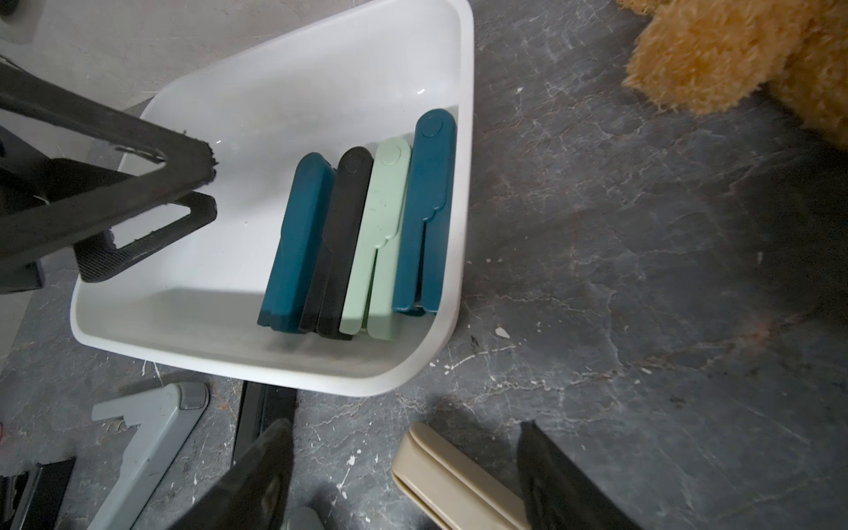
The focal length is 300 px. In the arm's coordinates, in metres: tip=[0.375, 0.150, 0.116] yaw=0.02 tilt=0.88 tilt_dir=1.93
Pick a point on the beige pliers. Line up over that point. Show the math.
Beige pliers: at (453, 478)
Going straight down, the gripper lands at: (471, 409)
Gap right in the picture: about -0.006 m
Gap up in the picture: about -0.028 m
Picture right, in the arm's axes = (cos(yaw), sin(yaw)) = (cos(0.02), sin(0.02)) = (1.000, 0.020)
Picture up, in the arm's axes = (-sin(yaw), cos(yaw)) = (-0.020, 1.000)
Move = gap right * picture right + gap up * picture up = -0.006 * (1.000, 0.020) + (-0.028) * (-0.020, 1.000) = (-0.005, -0.028) m
Target = tip + move = (0.375, 0.150) + (-0.005, -0.028) = (0.370, 0.122) m
Distance to move = sqrt((-0.005)^2 + (-0.028)^2) = 0.028 m
Lined up already (within 0.02 m)? 0.028 >= 0.02, so no
